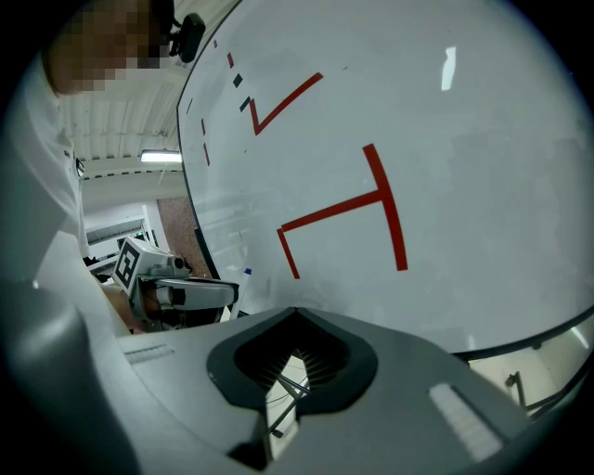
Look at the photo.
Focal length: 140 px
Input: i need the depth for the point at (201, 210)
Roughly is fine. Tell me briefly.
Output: Somewhere near 0.37 m.
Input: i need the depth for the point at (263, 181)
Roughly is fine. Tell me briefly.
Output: Somewhere near 0.19 m.
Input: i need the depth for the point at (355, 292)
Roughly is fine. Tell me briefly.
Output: Somewhere near 0.16 m.
